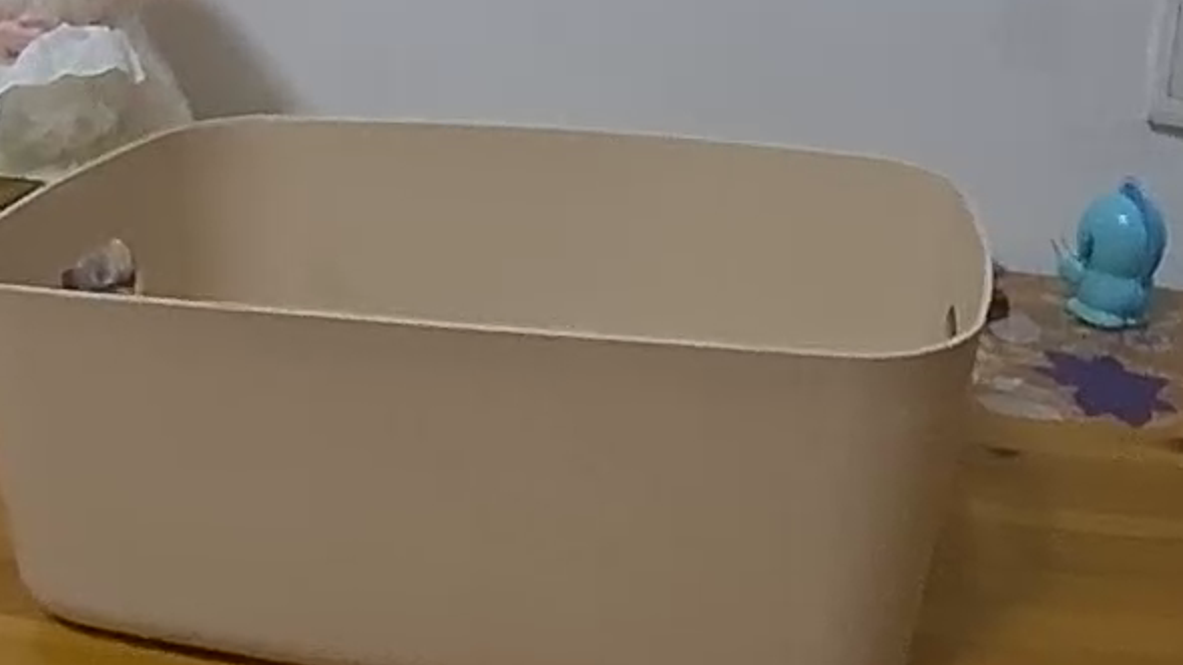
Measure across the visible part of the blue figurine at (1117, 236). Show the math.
Physical span: about 7.3 cm
Opposite edges: (1092, 325), (1134, 182)
Span in the image = sqrt((1134 - 1092)^2 + (325 - 182)^2) = 149 px
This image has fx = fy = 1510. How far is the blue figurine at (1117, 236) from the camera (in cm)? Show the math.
Depth = focal length * physical span / span in the image = 1510 * 7.3 / 149 = 74.0 cm
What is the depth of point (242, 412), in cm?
37.9
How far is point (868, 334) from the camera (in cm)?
53.8
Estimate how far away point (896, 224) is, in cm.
51.7
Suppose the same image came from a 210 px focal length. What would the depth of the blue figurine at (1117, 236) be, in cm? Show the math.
Depth = focal length * physical span / span in the image = 210 * 7.3 / 149 = 10.3 cm
